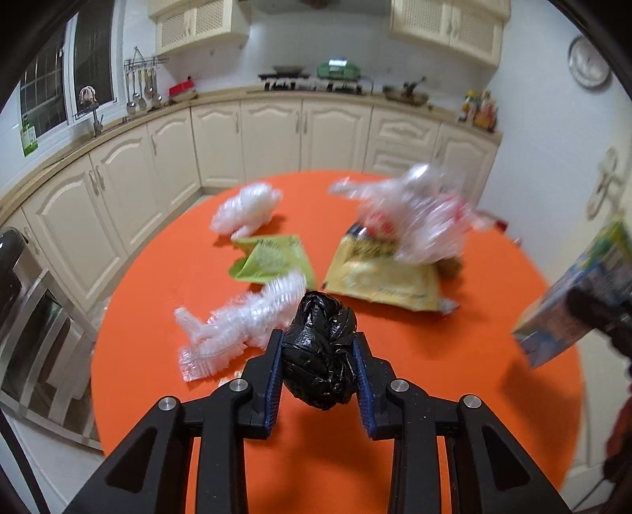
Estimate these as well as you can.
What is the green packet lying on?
The orange table
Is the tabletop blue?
No, it's orange.
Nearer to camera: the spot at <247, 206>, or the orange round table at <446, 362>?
The orange round table.
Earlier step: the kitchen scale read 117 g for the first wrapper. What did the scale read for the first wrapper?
117 g
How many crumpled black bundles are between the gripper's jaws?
There is one crumpled black bundle.
